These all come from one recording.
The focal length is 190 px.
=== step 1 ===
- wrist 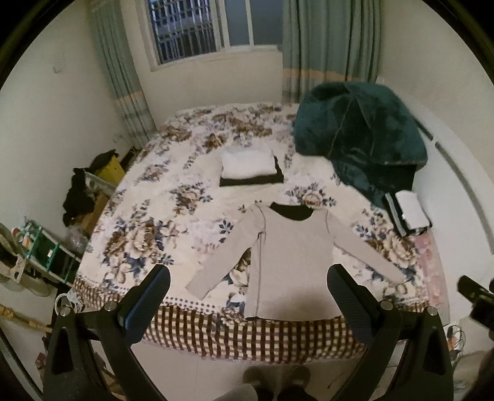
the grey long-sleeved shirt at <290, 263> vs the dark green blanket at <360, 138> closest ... grey long-sleeved shirt
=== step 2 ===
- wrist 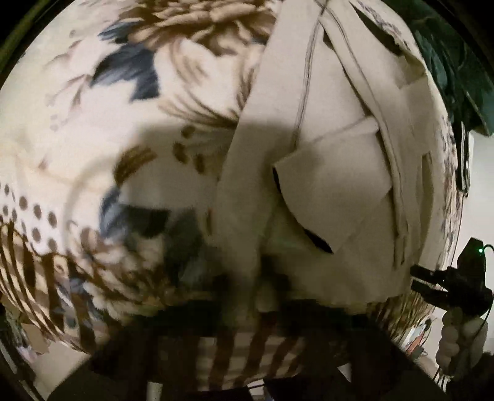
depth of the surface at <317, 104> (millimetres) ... 117
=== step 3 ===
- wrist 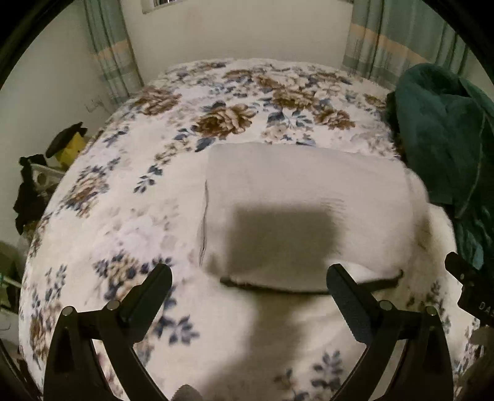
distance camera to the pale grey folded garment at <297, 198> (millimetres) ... 211
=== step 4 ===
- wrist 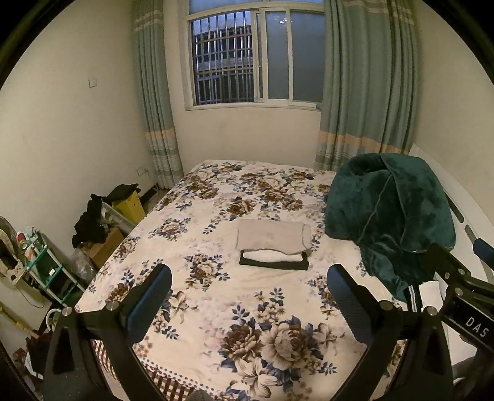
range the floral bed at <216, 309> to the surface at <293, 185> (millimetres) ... 938
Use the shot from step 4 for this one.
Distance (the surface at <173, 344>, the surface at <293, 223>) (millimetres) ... 693
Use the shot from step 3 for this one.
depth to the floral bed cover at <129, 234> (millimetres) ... 294
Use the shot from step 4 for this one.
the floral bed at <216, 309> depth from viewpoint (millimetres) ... 608
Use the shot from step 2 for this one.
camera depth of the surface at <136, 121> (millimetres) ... 95
